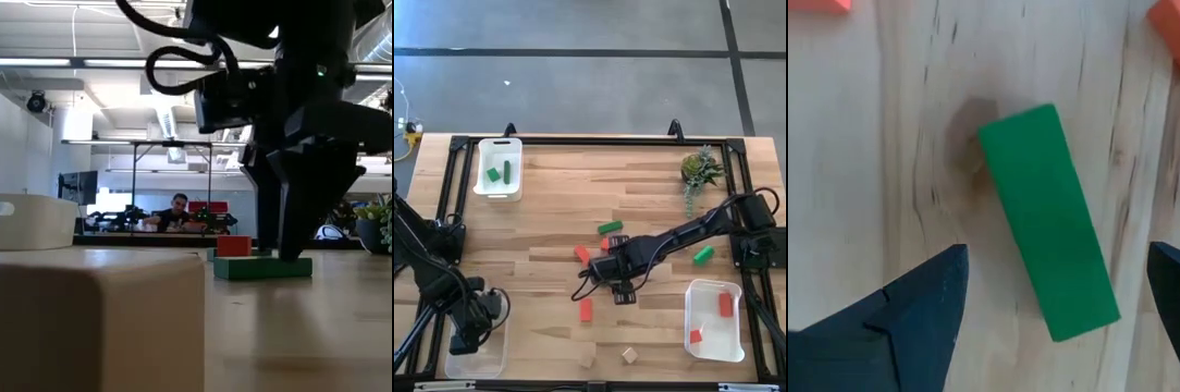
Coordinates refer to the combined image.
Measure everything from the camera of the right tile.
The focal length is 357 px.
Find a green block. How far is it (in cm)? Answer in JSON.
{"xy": [1047, 250], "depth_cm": 11.6}
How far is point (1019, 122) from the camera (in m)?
0.108
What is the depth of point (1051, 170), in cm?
11.1
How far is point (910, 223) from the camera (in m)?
0.124
